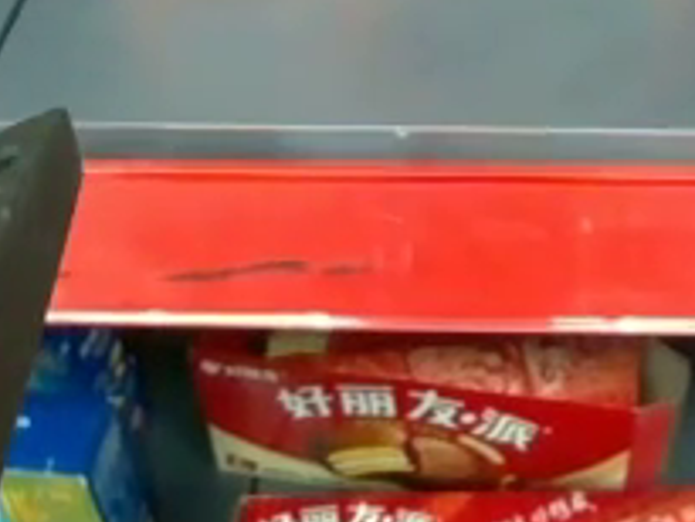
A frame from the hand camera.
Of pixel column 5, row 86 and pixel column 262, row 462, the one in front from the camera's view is pixel column 5, row 86.
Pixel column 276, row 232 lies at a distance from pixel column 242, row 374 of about 34 cm.
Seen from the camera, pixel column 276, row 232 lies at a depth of 27 cm.
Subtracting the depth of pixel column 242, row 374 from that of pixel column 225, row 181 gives -33 cm.
